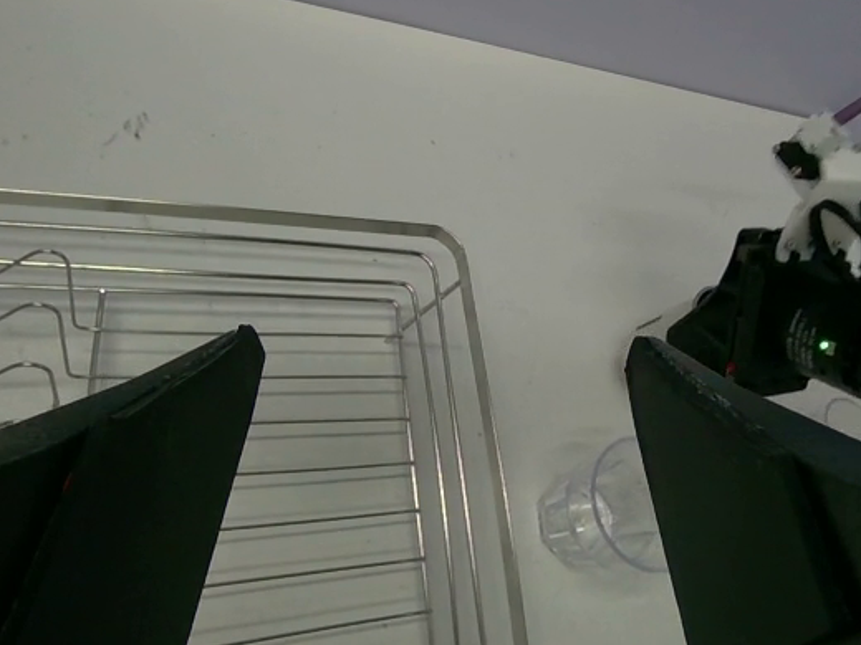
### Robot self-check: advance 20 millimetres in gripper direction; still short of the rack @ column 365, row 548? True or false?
true

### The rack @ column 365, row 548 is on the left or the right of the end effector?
Left, as far as I can tell.

